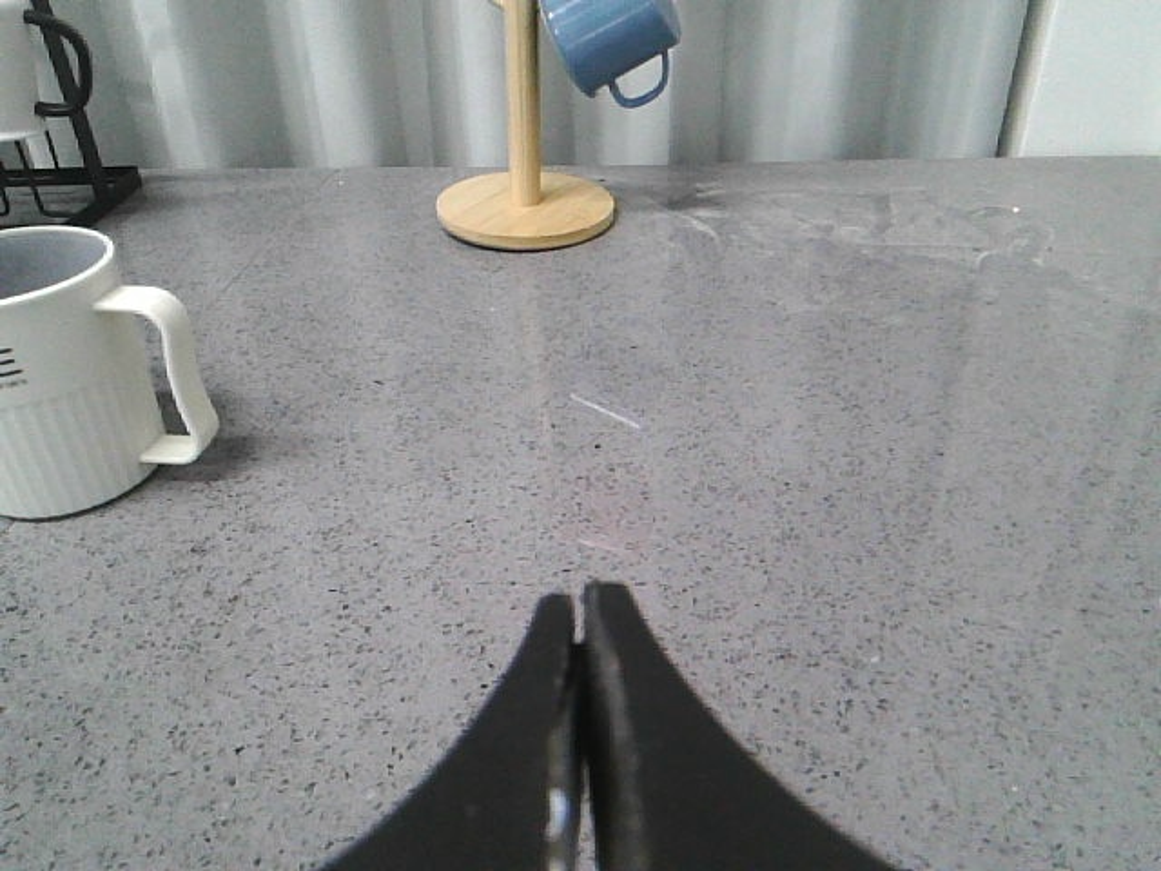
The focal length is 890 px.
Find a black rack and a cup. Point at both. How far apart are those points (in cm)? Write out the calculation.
Black rack: at (106, 182), depth ~ 65.5 cm
Cup: at (82, 434), depth ~ 33.9 cm
Gap in the image plane ~ 24.0 cm
Depth gap = 65.5 - 33.9 = 31.6 cm
Total distance = sqrt(gap in the image plane**2 + depth gap**2) = sqrt(24.0**2 + 31.6**2) = 39.7 cm
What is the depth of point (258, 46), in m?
0.704
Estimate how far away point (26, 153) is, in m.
0.690
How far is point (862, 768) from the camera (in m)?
0.249
